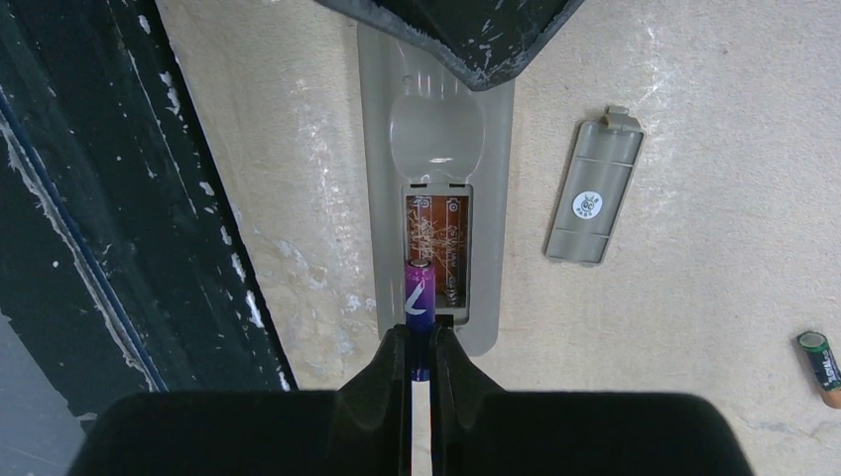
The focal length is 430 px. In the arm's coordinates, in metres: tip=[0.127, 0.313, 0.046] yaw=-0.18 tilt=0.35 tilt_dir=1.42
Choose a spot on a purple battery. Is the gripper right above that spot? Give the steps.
Purple battery: at (419, 307)
Going straight down, the gripper lands at: (423, 290)
Offset right in the picture ≈ -0.001 m
Offset up in the picture ≈ 0.008 m (measured parallel to the ground, though from here the point appears below the landing spot)
Picture right, in the arm's axes = (cos(yaw), sin(yaw)) = (cos(-0.18), sin(-0.18)) = (0.984, -0.179)
Picture up, in the arm's axes = (-sin(yaw), cos(yaw)) = (0.179, 0.984)
Move = offset right × picture right + offset up × picture up = -0.001 × (0.984, -0.179) + 0.008 × (0.179, 0.984) = (0.000, 0.008) m
Goal = tip + move = (0.127, 0.313) + (0.000, 0.008) = (0.127, 0.321) m
Distance to move = √(0.000² + 0.008²) = 0.008 m
Lined up (within 0.02 m)? 0.008 < 0.02, so yes
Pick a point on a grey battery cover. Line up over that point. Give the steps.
Grey battery cover: at (608, 143)
Going straight down, the gripper lands at: (423, 290)
Offset right in the picture ≈ 0.065 m
Offset up in the picture ≈ 0.054 m
Picture right, in the arm's axes = (cos(yaw), sin(yaw)) = (cos(-0.18), sin(-0.18)) = (0.984, -0.179)
Picture up, in the arm's axes = (-sin(yaw), cos(yaw)) = (0.179, 0.984)
Move = offset right × picture right + offset up × picture up = 0.065 × (0.984, -0.179) + 0.054 × (0.179, 0.984) = (0.074, 0.042) m
Goal = tip + move = (0.127, 0.313) + (0.074, 0.042) = (0.201, 0.355) m
Distance to move = √(0.074² + 0.042²) = 0.085 m
Lined up before moving (within 0.02 m)? 0.085 ≥ 0.02, so no
